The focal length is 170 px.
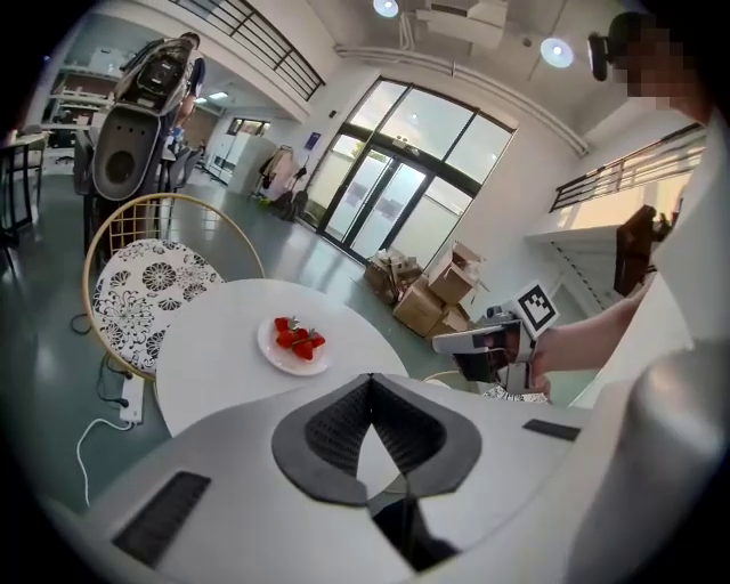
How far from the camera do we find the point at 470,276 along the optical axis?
2.13 metres

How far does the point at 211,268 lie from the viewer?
47.7 cm

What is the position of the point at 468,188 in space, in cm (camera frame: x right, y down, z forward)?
(199.5, -204.4, 284.5)

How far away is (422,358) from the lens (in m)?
1.99

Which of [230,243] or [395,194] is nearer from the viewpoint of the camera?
[230,243]

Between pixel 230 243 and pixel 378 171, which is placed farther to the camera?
pixel 378 171

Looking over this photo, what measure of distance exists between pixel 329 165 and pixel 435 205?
2.65m

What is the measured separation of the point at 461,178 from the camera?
111.62 inches

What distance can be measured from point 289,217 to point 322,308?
151.15 inches

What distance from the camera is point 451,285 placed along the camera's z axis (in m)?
2.22

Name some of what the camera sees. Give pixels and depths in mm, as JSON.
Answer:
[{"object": "plate", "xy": [292, 364], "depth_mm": 271}]

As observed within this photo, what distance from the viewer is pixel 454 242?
104.18 inches

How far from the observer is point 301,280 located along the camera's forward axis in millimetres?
2084

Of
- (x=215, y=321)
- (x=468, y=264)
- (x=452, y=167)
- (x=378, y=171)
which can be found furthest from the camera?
(x=378, y=171)

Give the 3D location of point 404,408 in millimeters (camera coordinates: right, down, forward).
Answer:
(17, 55, 71)

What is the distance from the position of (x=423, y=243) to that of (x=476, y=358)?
3.45 meters

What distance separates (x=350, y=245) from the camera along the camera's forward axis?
377.2 centimetres

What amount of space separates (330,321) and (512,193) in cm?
382.7
